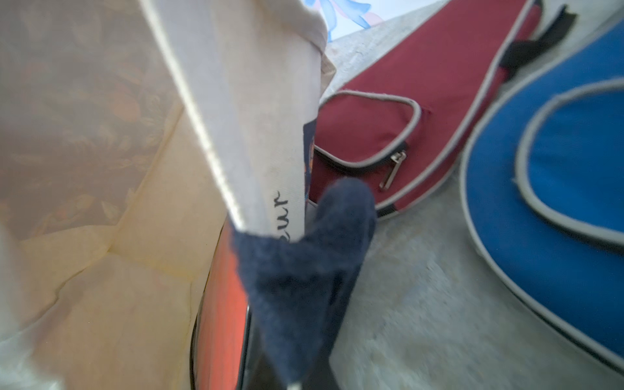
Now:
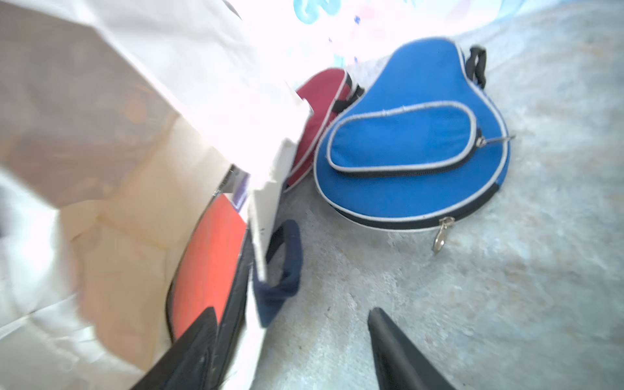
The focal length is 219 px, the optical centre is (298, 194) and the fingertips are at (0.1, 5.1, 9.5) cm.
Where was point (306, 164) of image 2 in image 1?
[441, 175]
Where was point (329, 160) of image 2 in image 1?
[527, 190]
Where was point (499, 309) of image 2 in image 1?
out of view
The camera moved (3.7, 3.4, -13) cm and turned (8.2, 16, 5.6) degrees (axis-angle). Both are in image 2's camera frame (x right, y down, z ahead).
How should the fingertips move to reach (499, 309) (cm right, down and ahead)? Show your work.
Match in image 1: out of view, so can't triangulate
Estimated depth ~ 16.4 cm
Right of the camera ~ 15.1 cm
Down from the camera ~ 8.0 cm
Offset = (right, down, depth) - fingertips = (15.1, 8.0, 16.4) - (0.1, 5.1, 9.5) = (15.0, 2.9, 6.9) cm
Is that point where the fingertips would close? no
